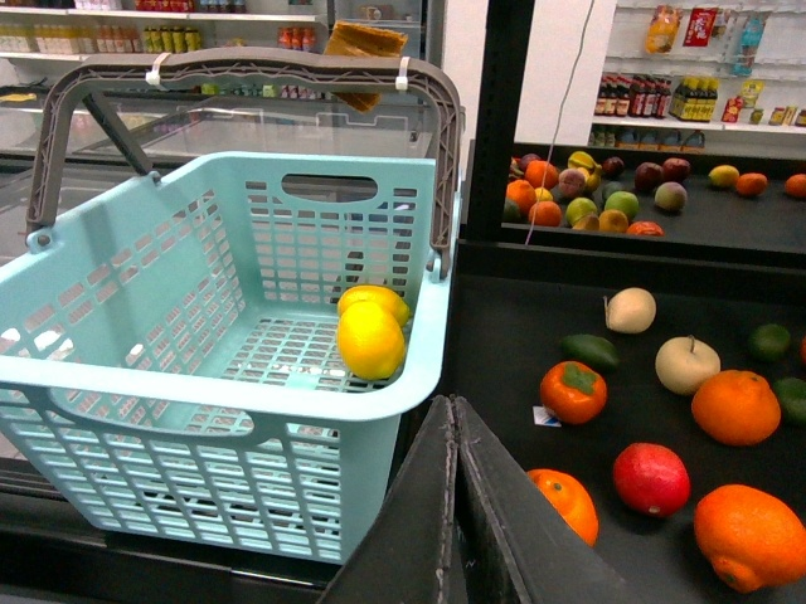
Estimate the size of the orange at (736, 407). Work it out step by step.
Real size: about 9.3 cm
Opposite edges: (736, 370), (736, 444)
Apparent size = 444 - 370 = 74 px
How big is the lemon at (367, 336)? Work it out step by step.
Real size: about 8.1 cm
Opposite edges: (351, 303), (388, 377)
Apparent size = sqrt((388 - 351)^2 + (377 - 303)^2) = 83 px
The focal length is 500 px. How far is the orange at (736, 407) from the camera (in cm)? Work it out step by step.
Distance = focal length * real size / apparent size = 500 * 9.3 / 74 = 62.8 cm
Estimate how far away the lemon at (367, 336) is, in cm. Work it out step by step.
Distance = focal length * real size / apparent size = 500 * 8.1 / 83 = 48.8 cm
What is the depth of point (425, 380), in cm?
22.2
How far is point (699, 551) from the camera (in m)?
0.512
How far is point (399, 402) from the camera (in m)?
0.211
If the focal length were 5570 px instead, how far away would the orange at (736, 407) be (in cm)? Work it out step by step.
Distance = focal length * real size / apparent size = 5570 * 9.3 / 74 = 700.0 cm
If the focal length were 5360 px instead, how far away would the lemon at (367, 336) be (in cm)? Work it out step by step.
Distance = focal length * real size / apparent size = 5360 * 8.1 / 83 = 523.1 cm
